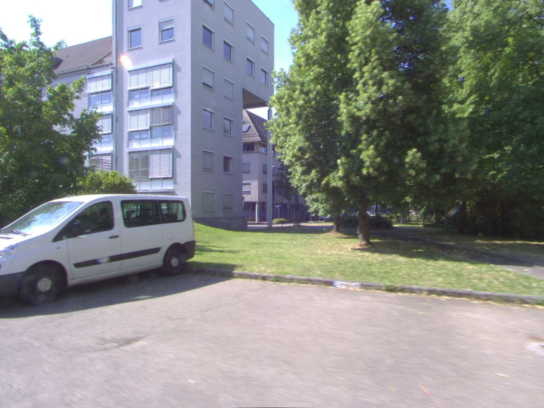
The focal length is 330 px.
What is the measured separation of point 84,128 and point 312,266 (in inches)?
422

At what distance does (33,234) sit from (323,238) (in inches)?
601

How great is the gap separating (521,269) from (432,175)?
3.43 metres

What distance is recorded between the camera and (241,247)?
44.4 feet

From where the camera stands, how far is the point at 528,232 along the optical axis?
16.7m

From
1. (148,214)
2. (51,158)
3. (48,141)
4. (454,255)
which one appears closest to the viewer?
(148,214)

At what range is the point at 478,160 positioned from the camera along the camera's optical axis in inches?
388

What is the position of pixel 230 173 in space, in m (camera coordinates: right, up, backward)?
(-3.56, 2.45, -28.36)

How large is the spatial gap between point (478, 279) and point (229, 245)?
30.5 ft

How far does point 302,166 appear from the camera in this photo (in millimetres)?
12936

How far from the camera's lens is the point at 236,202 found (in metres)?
29.1

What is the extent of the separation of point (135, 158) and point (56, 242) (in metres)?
24.8

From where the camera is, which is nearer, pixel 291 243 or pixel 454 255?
pixel 454 255

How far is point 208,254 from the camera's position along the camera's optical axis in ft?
36.6

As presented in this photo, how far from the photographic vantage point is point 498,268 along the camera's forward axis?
875 centimetres

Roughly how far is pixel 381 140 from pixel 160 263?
297 inches

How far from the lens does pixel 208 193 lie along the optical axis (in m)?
26.0

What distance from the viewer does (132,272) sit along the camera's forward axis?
724cm

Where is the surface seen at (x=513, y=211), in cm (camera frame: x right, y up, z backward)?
(1503, -46, -2084)

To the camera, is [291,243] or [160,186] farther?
[160,186]

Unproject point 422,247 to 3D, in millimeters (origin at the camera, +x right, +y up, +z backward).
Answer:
(6336, -1778, -14076)

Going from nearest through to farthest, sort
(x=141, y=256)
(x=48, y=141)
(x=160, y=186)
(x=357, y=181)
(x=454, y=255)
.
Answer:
(x=141, y=256) < (x=357, y=181) < (x=454, y=255) < (x=48, y=141) < (x=160, y=186)
